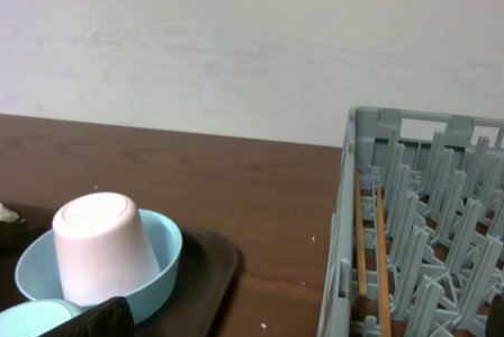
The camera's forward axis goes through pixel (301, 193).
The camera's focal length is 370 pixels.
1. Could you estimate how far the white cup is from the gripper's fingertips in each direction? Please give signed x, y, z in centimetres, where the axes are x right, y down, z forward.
(-13.5, 0.2, 15.4)
